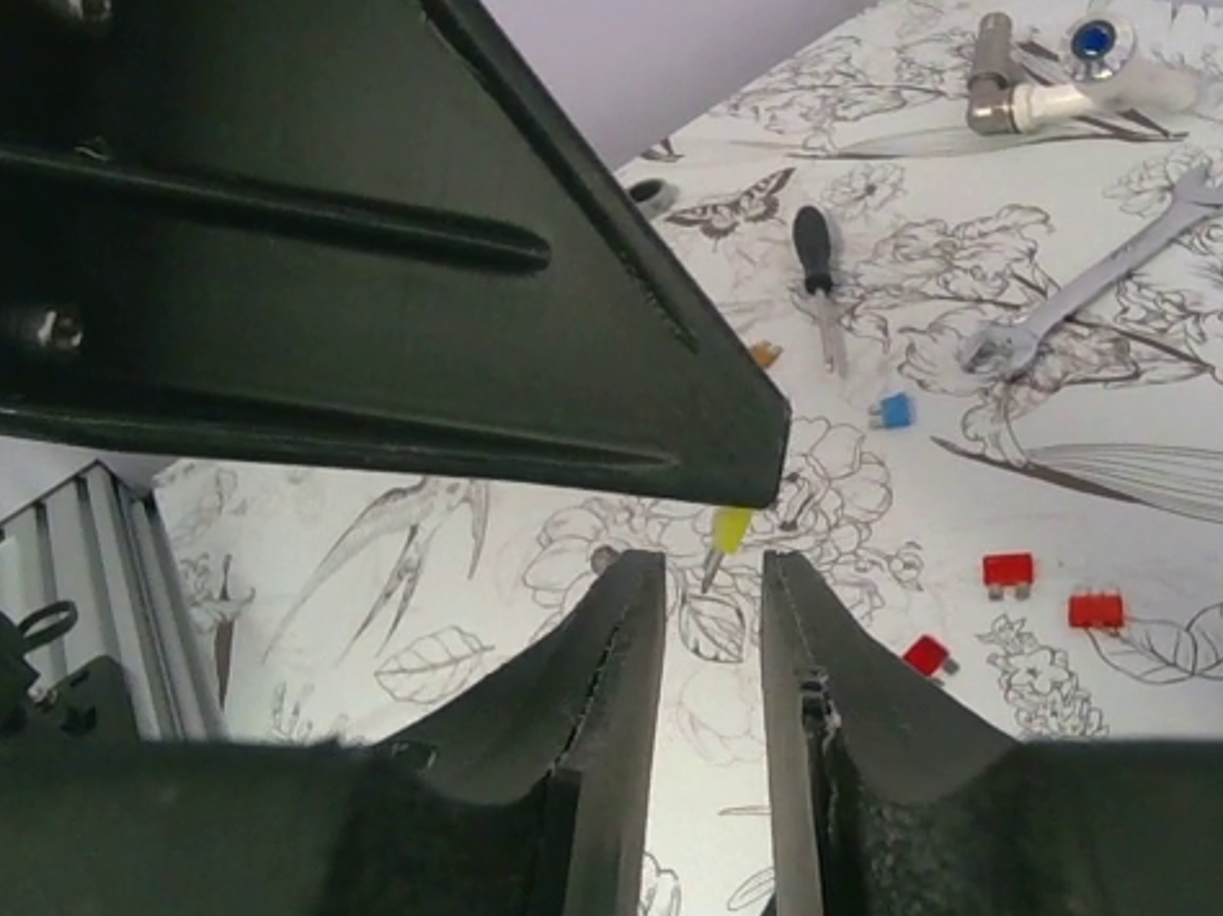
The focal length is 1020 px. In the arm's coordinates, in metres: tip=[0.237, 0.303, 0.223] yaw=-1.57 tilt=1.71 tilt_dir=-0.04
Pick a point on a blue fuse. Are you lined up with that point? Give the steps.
Blue fuse: at (891, 416)
Spot straight below the gripper: (686, 574)
Offset right in the picture: about 0.020 m
Offset up in the picture: about 0.265 m
Picture right, in the arm's axes = (cos(yaw), sin(yaw)) = (cos(-1.57), sin(-1.57)) = (0.001, -1.000)
Picture up, in the arm's axes = (-sin(yaw), cos(yaw)) = (1.000, 0.001)
Move = offset right * picture right + offset up * picture up = 0.020 * (0.001, -1.000) + 0.265 * (1.000, 0.001) = (0.265, -0.020) m
New position = tip + move = (0.237, 0.303) + (0.265, -0.020) = (0.502, 0.283) m
Distance to move = sqrt(0.265^2 + (-0.020)^2) = 0.266 m
Lined up (within 0.02 m)? 0.266 >= 0.02, so no
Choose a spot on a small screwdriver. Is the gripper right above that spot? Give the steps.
Small screwdriver: at (814, 267)
Spot straight below the gripper: (686, 574)
Offset right in the picture: about -0.006 m (as if seen from straight overhead; perspective puts the point's pixel right of the landing spot)
Offset up in the picture: about 0.389 m
Picture right, in the arm's axes = (cos(yaw), sin(yaw)) = (cos(-1.57), sin(-1.57)) = (0.001, -1.000)
Picture up, in the arm's axes = (-sin(yaw), cos(yaw)) = (1.000, 0.001)
Move = offset right * picture right + offset up * picture up = -0.006 * (0.001, -1.000) + 0.389 * (1.000, 0.001) = (0.389, 0.006) m
New position = tip + move = (0.237, 0.303) + (0.389, 0.006) = (0.626, 0.309) m
Distance to move = sqrt(0.389^2 + 0.006^2) = 0.389 m
Lined up (within 0.02 m)? 0.389 >= 0.02, so no
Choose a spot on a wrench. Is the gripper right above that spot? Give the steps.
Wrench: at (1105, 279)
Spot straight below the gripper: (686, 574)
Offset right in the picture: about 0.134 m
Offset up in the picture: about 0.323 m
Picture right, in the arm's axes = (cos(yaw), sin(yaw)) = (cos(-1.57), sin(-1.57)) = (0.001, -1.000)
Picture up, in the arm's axes = (-sin(yaw), cos(yaw)) = (1.000, 0.001)
Move = offset right * picture right + offset up * picture up = 0.134 * (0.001, -1.000) + 0.323 * (1.000, 0.001) = (0.323, -0.134) m
New position = tip + move = (0.237, 0.303) + (0.323, -0.134) = (0.560, 0.169) m
Distance to move = sqrt(0.323^2 + (-0.134)^2) = 0.350 m
Lined up (within 0.02 m)? 0.350 >= 0.02, so no
